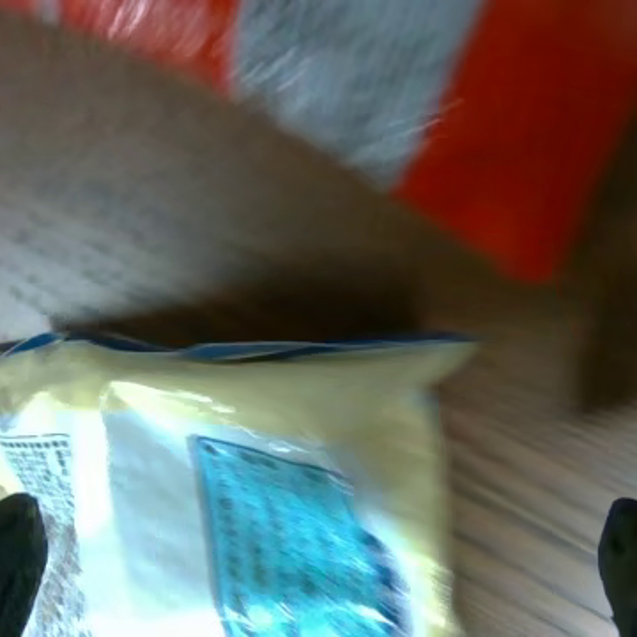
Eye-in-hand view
offset from gripper axis to the red plastic snack packet: 2.3cm right / 6.5cm up
gripper advance to level with the red plastic snack packet: 2.1cm
